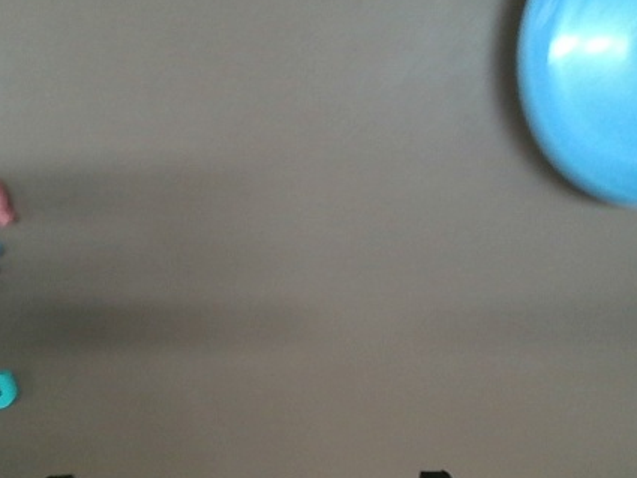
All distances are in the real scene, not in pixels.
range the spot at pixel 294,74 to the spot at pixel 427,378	22.9 centimetres
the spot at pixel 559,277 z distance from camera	40.8 centimetres
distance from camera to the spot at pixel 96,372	39.6 centimetres
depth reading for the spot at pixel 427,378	41.6 centimetres
